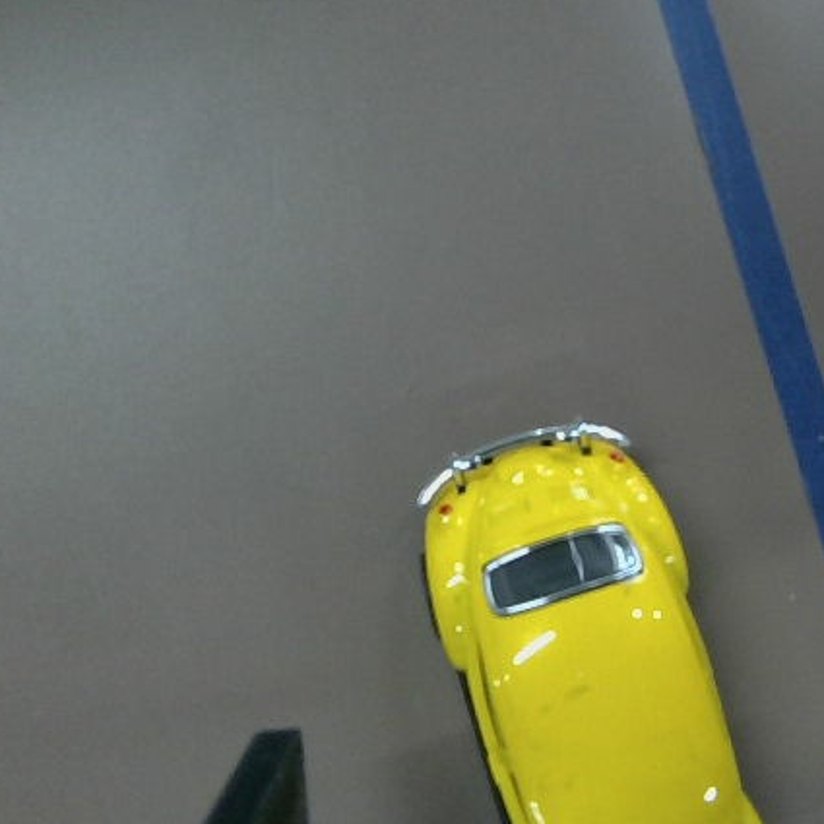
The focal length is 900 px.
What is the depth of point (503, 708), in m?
0.146
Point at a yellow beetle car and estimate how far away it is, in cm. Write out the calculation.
Position in the image: (555, 567)
Edges: (472, 715), (702, 644)
Size in the image = √((702 − 472)² + (715 − 644)²) = 241 px
True size ≈ 4.1 cm
Distance = focal length × true size ÷ size in the image = 900 × 4.1 ÷ 241 = 15.3 cm
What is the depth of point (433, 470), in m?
0.181
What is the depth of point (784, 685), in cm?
18.2
